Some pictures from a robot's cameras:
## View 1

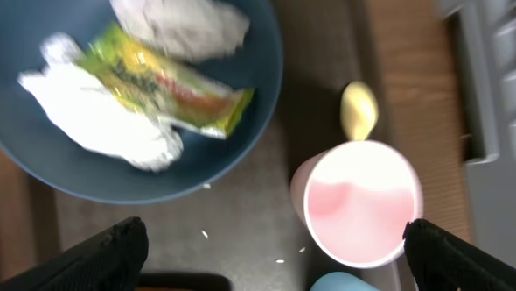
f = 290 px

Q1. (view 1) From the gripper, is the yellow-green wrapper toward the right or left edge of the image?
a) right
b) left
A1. b

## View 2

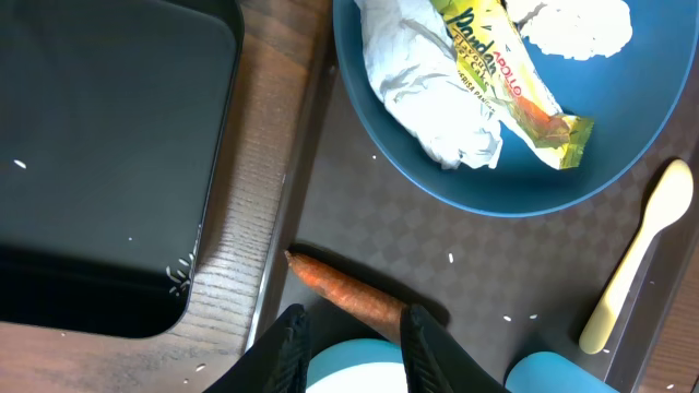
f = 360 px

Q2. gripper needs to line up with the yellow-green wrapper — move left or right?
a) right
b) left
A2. a

